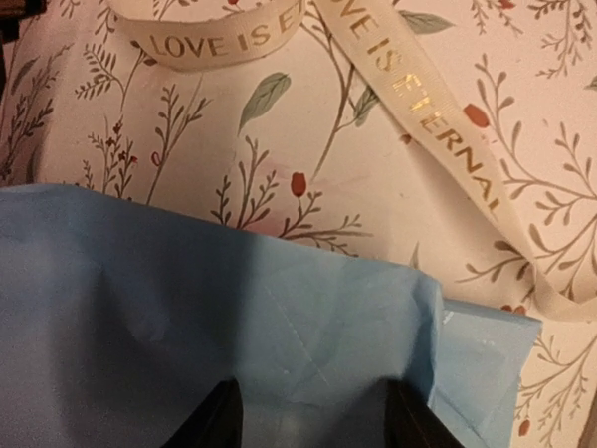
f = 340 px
> Which side border of the image, right or left, has more space between it and the blue paper at (131, 307)?
right
> In photo terms, if a rope tied to the blue paper at (131, 307) is pulled rightwards, does the blue paper at (131, 307) move away from the centre or toward the centre?
toward the centre
